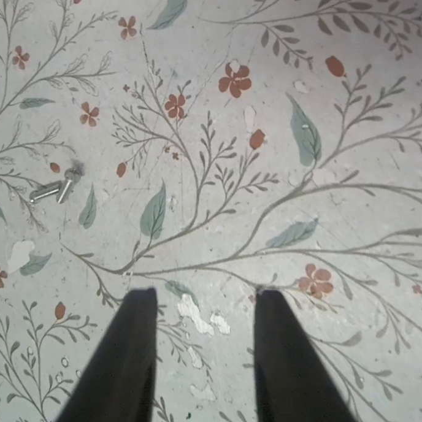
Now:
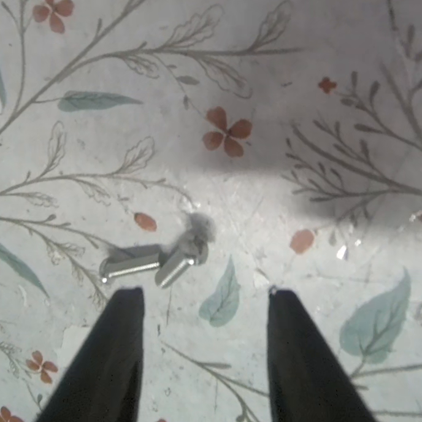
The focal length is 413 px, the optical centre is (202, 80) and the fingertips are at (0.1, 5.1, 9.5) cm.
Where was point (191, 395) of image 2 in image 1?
[75, 279]
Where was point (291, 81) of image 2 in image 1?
[113, 87]
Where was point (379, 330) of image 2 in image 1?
[155, 217]
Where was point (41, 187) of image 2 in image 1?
[8, 153]
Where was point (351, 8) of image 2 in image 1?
[132, 53]
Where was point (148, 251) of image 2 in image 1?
[55, 185]
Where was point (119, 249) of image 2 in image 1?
[42, 186]
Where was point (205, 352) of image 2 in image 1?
[81, 247]
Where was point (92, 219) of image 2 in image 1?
[31, 169]
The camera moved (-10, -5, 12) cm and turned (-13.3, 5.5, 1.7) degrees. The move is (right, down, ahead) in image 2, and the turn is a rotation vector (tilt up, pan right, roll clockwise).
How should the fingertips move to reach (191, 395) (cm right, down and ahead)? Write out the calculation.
In image 1: (75, 279)
Lens distortion: small
Corrected for the turn = (75, 279) rotated by (13.3, -5.5, -1.7) degrees = (47, 179)
Shift in y = 179 - 395 = -216 px
Pixels from centre = 179 - 80 = 99 px
Depth = (focal length * move down - pixels from centre * move ahead) / shift = (413 * (-5) - 99 * 12) / (-216) = (-2065 - 1188) / (-216) = -3253 / (-216) = 15.1 cm
Right of the camera ≈ -0.4 cm
Down from the camera ≈ 10.8 cm
Offset = (right, down, depth) - fingertips = (-0.4, 10.8, 15.1) - (0.1, 5.1, 9.5) = (-0.5, 5.7, 5.6) cm
Between the fingers? no
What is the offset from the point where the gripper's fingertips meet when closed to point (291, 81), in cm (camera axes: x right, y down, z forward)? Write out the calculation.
In image 1: (113, 87)
Lens distortion: small
Corrected for the turn = (113, 87) rotated by (13.3, -5.5, -1.7) degrees = (67, -8)
Shift in x = 67 - 291 = -224 px
Pixels from centre = 67 - 202 = -135 px
Depth = (focal length * move right - pixels from centre * move ahead) / shift = (413 * (-10) - (-135) * 12) / (-224) = (-4130 - (-1620)) / (-224) = -2510 / (-224) = 11.2 cm
Right of the camera = (x - centre x) * depth / focal length = (291 - 202) * 11.2 / 413 = 2.4 cm
Down from the camera = (y - centre y) * depth / focal length = (81 - 80) * 11.2 / 413 = 0.0 cm
Offset = (right, down, depth) - fingertips = (2.4, 0.0, 11.2) - (0.1, 5.1, 9.5) = (2.3, -5.1, 1.7) cm
Between the fingers? no
